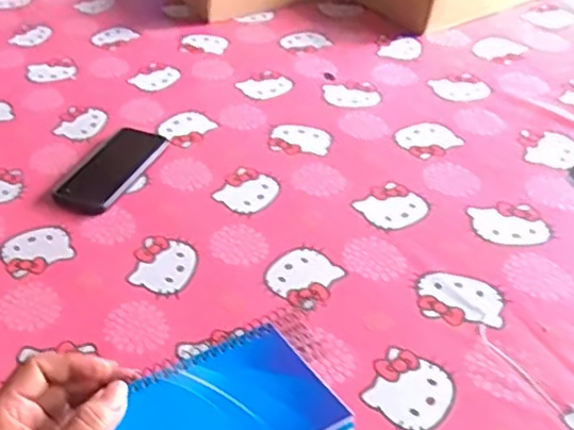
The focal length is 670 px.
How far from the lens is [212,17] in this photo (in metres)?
1.187

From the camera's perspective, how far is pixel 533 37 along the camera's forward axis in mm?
1154

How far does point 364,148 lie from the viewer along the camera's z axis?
896mm

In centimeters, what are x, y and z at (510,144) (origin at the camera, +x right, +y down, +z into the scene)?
(27.4, -8.4, 91.2)

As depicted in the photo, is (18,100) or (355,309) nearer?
(355,309)

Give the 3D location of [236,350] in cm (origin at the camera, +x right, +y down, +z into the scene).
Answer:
(-3.0, 8.1, 39.1)

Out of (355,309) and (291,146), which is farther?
(291,146)

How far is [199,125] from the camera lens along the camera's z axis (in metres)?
0.926

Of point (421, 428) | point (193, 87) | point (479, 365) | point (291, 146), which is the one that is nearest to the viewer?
point (421, 428)

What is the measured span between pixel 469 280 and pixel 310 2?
71.2cm

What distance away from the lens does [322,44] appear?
1.125 meters

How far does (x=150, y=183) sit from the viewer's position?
812 mm

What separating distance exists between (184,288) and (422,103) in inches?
18.88

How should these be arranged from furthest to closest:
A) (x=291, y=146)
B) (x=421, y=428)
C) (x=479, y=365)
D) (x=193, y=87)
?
(x=193, y=87)
(x=291, y=146)
(x=479, y=365)
(x=421, y=428)

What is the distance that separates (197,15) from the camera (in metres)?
1.200

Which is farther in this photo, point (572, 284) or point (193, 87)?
point (193, 87)

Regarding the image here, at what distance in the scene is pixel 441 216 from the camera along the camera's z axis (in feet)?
2.613

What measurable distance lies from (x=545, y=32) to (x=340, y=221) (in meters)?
0.609

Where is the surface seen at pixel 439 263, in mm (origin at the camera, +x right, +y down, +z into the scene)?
(155, 53, 731)

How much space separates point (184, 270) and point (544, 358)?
0.350 m

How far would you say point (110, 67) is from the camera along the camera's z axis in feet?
3.410

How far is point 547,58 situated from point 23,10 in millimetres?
897

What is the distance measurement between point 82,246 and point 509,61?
0.713 metres
